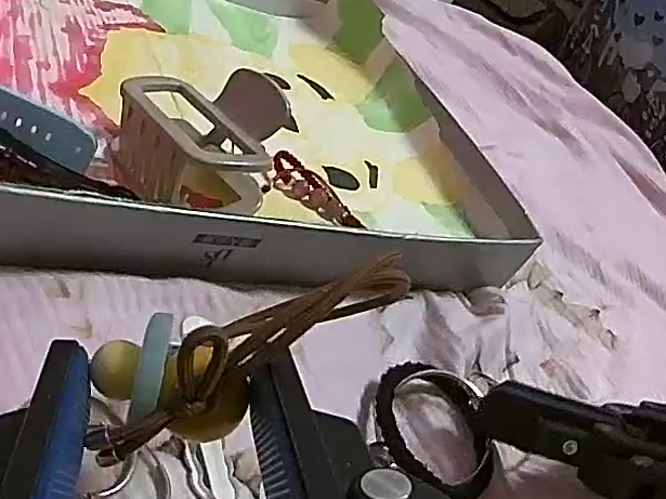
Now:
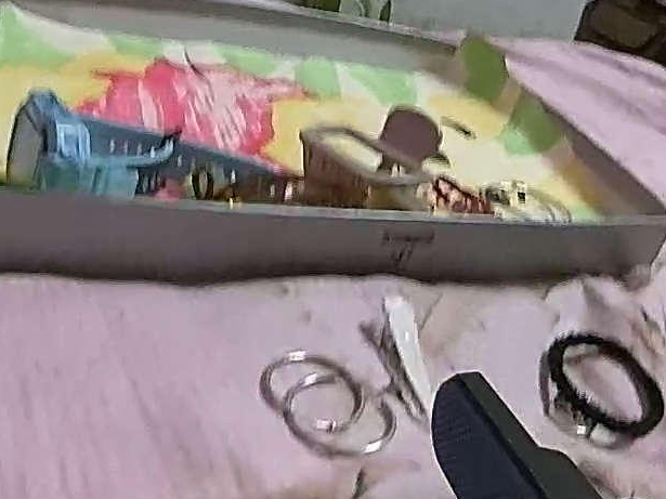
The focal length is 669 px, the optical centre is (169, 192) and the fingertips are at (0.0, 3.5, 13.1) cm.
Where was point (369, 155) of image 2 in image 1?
[200, 120]
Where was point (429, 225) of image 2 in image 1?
[254, 228]
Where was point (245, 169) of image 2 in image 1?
[50, 120]
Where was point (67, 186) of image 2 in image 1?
out of view
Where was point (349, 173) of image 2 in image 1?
[170, 142]
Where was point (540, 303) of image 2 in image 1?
[374, 322]
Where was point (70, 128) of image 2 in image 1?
out of view
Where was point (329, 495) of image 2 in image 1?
out of view
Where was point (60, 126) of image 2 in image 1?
out of view
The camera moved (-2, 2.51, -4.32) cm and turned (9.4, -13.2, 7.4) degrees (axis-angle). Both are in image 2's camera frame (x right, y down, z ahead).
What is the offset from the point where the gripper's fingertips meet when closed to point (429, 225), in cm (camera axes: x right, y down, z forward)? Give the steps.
Match in image 1: (254, 228)
Lens distortion: significant, but it mostly cancels in the depth
Corrected for the turn = (254, 228) rotated by (-9.4, 13.2, -7.4) degrees = (434, 323)
Disparity in y = 323 - 225 = 98 px
Pixels from centre = 323 - 192 = 131 px
Depth = (focal length · move down - pixels from centre · move ahead) / disparity = (669 · 2.51 - 131 · (-4.32)) / 98 = (1679.19 - (-565.92)) / 98 = 2245.11 / 98 = 22.9 cm
Right of the camera ≈ 9.5 cm
Down from the camera ≈ 1.2 cm
Offset = (right, down, depth) - fingertips = (9.5, 1.2, 22.9) - (0.0, 3.5, 13.1) = (9.5, -2.3, 9.8) cm
Would closing now pinch that exact spot? no
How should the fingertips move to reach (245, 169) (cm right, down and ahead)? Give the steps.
Match in image 1: (50, 120)
Lens distortion: small
Corrected for the turn = (50, 120) rotated by (-9.4, 13.2, -7.4) degrees = (204, 236)
Disparity in y = 236 - 169 = 67 px
Pixels from centre = 236 - 192 = 44 px
Depth = (focal length · move down - pixels from centre · move ahead) / disparity = (669 · 2.51 - 44 · (-4.32)) / 67 = (1679.19 - (-190.08)) / 67 = 1869.27 / 67 = 27.9 cm
Right of the camera = (x - centre x) · depth / focal length = (245 - 169) · 27.9 / 669 = 3.2 cm
Down from the camera = (y - centre y) · depth / focal length = (169 - 192) · 27.9 / 669 = -1.0 cm
Offset = (right, down, depth) - fingertips = (3.2, -1.0, 27.9) - (0.0, 3.5, 13.1) = (3.2, -4.5, 14.8) cm
Would closing now pinch that exact spot? no
